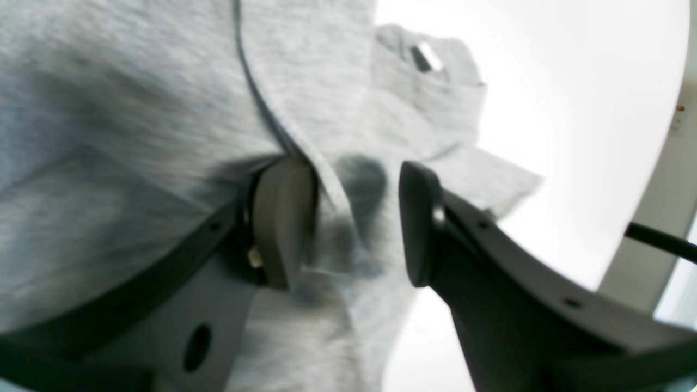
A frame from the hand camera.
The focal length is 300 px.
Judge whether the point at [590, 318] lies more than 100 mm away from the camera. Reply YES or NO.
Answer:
NO
